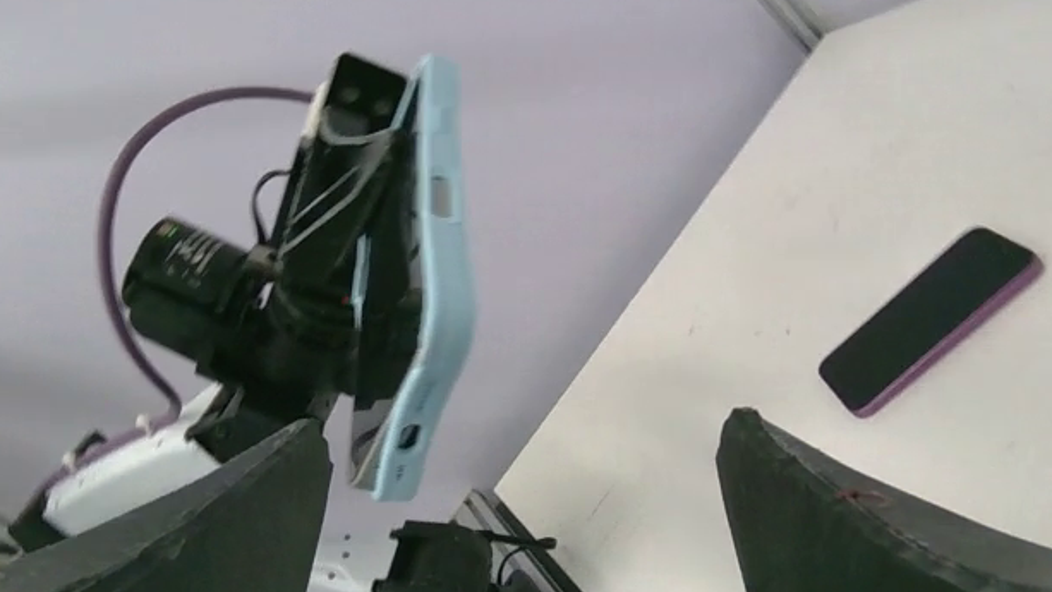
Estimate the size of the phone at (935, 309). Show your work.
Actual span ≈ 14.6 cm
Opposite edges: (836, 393), (1015, 243)
Span in the image = √((1015 - 836)² + (393 - 243)²) = 234 px
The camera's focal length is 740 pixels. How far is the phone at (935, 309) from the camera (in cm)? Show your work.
Distance = focal length · actual span / span in the image = 740 · 14.6 / 234 = 46.2 cm
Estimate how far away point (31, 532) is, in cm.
49.9
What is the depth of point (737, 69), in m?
0.937
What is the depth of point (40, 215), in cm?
71.9
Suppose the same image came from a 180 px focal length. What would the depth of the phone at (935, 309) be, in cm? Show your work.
Distance = focal length · actual span / span in the image = 180 · 14.6 / 234 = 11.2 cm
